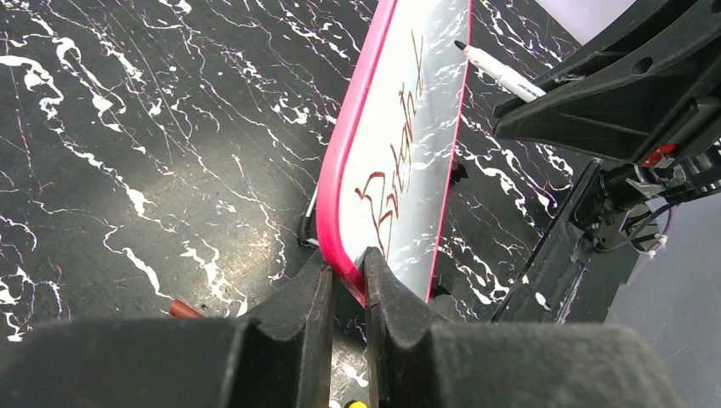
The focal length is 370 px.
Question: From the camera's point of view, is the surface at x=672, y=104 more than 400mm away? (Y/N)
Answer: N

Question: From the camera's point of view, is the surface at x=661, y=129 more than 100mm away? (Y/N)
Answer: Y

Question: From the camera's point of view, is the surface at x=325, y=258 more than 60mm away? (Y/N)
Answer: Y

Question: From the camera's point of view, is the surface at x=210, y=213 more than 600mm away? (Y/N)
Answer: N

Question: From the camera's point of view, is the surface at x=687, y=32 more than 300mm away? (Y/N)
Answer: N

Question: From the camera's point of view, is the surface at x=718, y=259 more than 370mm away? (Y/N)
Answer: Y

